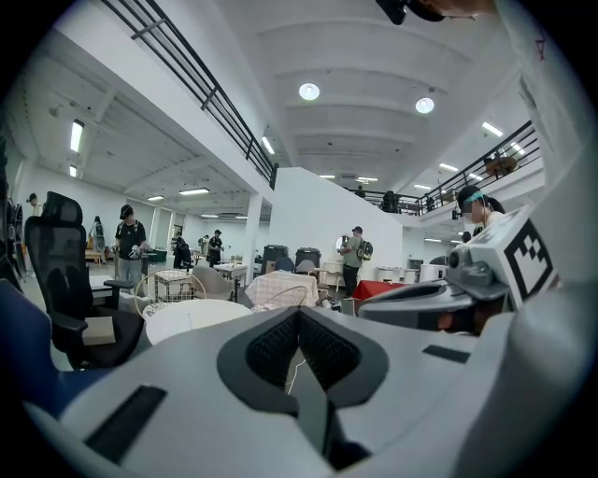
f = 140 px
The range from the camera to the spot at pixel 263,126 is 3.83 metres.
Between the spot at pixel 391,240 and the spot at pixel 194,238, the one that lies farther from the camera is the spot at pixel 194,238.
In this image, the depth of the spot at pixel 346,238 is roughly 3.82 metres.
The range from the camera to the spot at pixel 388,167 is 6.22 metres.
